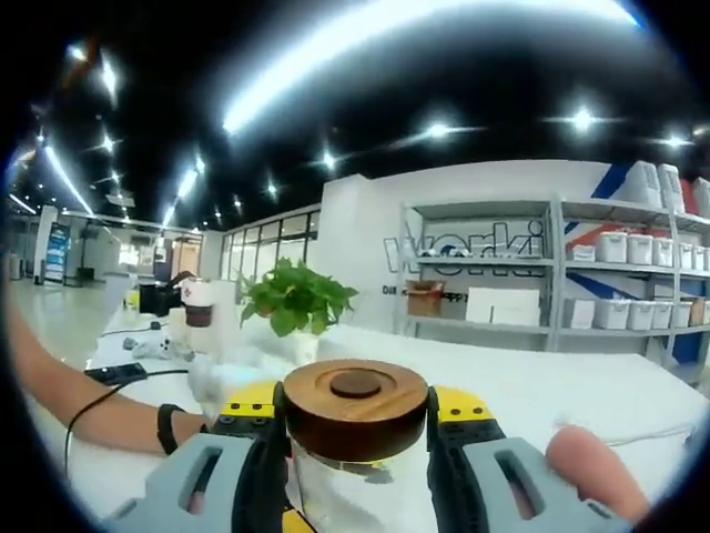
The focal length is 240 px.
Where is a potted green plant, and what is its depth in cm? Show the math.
Pixel: (294, 305)
Edge pixels: (274, 332), (314, 270)
Span in the image = √((314 − 274)² + (332 − 270)²) = 74 px
Real span ≈ 22.0 cm
Distance from the camera = focal length × real span / span in the image = 240 × 22.0 / 74 = 71.4 cm
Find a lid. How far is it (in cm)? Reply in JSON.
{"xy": [355, 402], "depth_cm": 9.0}
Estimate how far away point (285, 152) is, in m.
2.974
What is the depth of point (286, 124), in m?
2.356
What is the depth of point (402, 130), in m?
2.499
